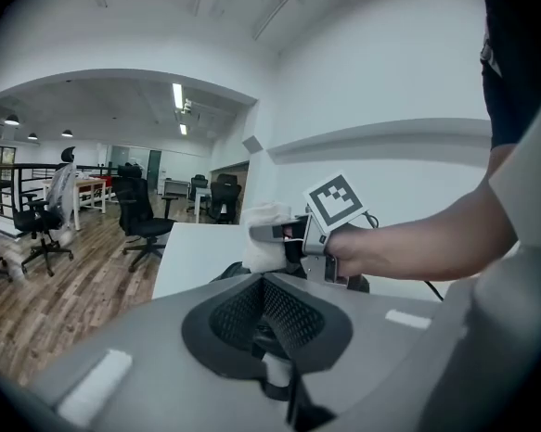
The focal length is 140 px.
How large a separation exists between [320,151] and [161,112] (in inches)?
229.63

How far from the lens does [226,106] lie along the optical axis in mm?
2964

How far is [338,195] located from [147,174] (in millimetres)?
6502

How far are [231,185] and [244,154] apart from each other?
2.142 feet

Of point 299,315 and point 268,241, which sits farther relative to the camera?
point 268,241

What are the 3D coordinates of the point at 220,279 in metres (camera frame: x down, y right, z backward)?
(0.156, -0.120, -0.315)

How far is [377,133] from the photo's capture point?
0.68m

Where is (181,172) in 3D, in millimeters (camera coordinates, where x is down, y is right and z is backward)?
(-1692, -3529, -4813)

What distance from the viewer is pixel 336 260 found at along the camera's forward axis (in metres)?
0.19

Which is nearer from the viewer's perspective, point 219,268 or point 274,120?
point 219,268

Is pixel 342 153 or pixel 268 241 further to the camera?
pixel 342 153

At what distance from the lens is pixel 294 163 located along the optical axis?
4.525 ft

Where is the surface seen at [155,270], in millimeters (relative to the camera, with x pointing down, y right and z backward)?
(612, -1238, -1212)

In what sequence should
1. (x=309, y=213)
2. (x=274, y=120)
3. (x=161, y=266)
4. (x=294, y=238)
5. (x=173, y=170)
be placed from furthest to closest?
(x=173, y=170) → (x=274, y=120) → (x=161, y=266) → (x=294, y=238) → (x=309, y=213)

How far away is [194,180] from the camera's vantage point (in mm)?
3629

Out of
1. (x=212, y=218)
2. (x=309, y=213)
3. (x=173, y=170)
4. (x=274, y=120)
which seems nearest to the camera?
(x=309, y=213)

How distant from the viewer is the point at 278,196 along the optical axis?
5.214 ft

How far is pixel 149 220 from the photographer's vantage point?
142.0cm

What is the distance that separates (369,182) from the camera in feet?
2.54

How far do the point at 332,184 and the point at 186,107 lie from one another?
164.06 inches

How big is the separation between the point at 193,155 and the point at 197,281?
19.669ft

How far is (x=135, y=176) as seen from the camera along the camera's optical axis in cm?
130.9

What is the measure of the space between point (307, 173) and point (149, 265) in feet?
6.42
